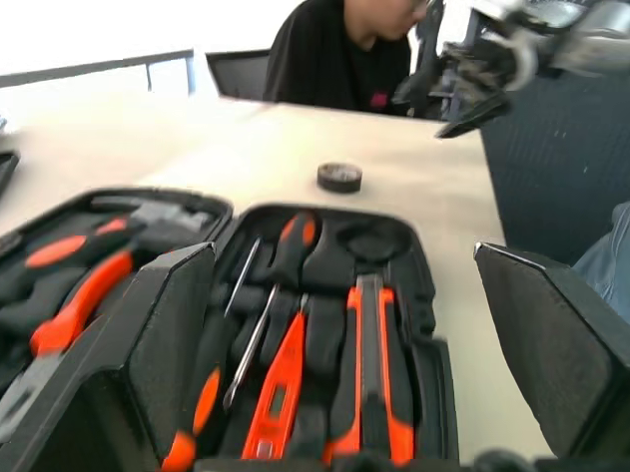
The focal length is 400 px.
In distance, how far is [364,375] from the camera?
0.616ft

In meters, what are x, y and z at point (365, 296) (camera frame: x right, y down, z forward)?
(0.031, 0.037, 0.240)

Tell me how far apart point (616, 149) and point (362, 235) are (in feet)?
3.686

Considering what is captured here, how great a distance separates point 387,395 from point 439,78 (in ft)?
1.011

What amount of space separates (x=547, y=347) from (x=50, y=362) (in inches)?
8.40

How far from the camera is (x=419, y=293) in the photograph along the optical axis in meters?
0.246

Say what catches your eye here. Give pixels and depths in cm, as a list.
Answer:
- person [345,57]: 86.3 cm

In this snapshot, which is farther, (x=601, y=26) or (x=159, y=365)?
(x=601, y=26)

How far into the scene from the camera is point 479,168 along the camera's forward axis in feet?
1.725

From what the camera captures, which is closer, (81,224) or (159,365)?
(159,365)

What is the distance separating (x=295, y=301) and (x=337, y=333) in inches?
1.48

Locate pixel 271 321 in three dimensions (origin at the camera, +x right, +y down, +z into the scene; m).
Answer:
(-0.025, 0.050, 0.228)

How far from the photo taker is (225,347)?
212mm

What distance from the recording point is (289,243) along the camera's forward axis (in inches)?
11.42

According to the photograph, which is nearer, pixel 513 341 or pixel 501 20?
pixel 513 341

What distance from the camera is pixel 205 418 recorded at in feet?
0.573

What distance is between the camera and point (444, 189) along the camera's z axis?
46.1 cm

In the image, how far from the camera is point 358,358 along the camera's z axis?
19.9cm
